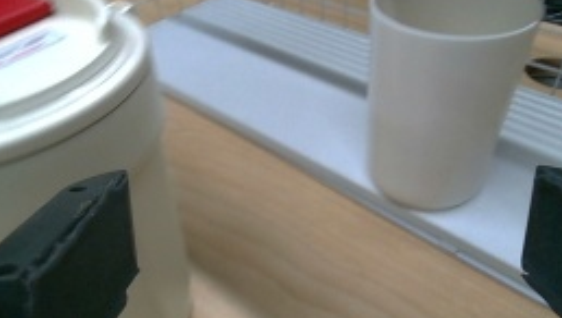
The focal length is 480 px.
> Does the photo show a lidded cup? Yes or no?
Yes.
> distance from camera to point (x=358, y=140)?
29.9 centimeters.
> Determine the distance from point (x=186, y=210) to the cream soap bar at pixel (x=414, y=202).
Not in frame.
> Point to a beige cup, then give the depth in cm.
(x=449, y=86), 19.9 centimeters
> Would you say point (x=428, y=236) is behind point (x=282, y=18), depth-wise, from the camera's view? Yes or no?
No.
